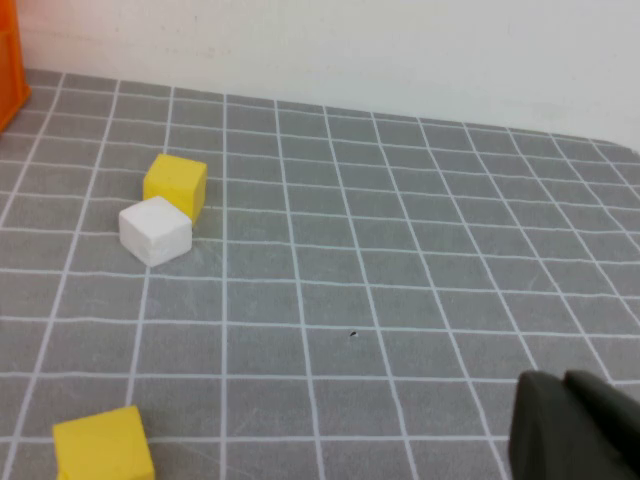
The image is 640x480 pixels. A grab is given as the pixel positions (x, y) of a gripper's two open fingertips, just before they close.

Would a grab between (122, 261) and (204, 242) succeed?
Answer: Yes

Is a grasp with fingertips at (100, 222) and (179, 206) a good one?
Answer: No

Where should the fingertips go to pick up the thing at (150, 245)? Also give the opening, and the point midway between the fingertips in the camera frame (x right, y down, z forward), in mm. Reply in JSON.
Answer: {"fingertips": [[103, 241], [205, 242]], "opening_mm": 66, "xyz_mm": [-110, -8, 410]}

